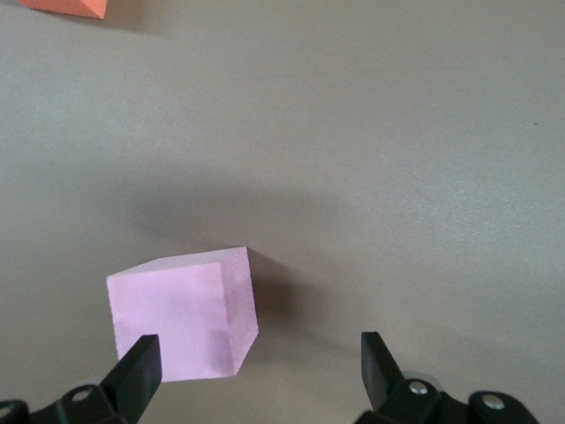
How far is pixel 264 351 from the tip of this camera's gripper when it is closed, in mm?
73

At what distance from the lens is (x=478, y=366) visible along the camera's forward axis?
212 mm

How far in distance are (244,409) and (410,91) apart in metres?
0.236

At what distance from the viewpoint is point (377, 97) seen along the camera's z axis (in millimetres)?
214

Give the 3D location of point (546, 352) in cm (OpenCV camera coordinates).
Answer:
(16.0, 8.5, 20.7)

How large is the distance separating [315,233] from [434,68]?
126mm

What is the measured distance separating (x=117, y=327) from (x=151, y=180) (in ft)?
0.328

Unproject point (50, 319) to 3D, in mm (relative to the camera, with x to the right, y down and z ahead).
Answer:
(-171, 77, 247)

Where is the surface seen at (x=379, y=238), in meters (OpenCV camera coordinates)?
(0.060, 0.016, 0.217)

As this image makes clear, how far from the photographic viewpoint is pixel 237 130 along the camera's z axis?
22.5 centimetres

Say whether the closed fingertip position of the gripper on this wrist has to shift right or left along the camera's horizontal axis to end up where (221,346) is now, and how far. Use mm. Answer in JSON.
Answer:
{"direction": "left", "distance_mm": 21}

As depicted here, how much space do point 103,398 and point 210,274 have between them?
0.248 ft

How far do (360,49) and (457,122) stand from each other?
75 mm

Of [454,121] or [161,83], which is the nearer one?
[454,121]

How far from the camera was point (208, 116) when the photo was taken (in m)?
0.227

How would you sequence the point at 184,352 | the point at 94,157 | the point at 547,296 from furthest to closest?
1. the point at 94,157
2. the point at 547,296
3. the point at 184,352

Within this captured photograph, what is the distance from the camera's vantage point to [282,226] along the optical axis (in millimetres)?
224

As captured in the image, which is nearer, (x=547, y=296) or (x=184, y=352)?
(x=184, y=352)

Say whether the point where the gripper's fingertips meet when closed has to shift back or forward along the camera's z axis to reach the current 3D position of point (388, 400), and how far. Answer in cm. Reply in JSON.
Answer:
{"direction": "back", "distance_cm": 6.5}

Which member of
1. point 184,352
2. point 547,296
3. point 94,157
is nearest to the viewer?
point 184,352

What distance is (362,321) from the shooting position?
0.220m

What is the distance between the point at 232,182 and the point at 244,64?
77 millimetres

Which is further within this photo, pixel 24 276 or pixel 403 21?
pixel 24 276

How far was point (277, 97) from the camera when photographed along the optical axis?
0.726 feet

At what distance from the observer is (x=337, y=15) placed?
21.5cm

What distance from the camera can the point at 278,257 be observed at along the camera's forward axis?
22.5 cm

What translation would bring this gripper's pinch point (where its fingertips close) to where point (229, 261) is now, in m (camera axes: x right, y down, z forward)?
(-0.019, -0.033, 0.024)
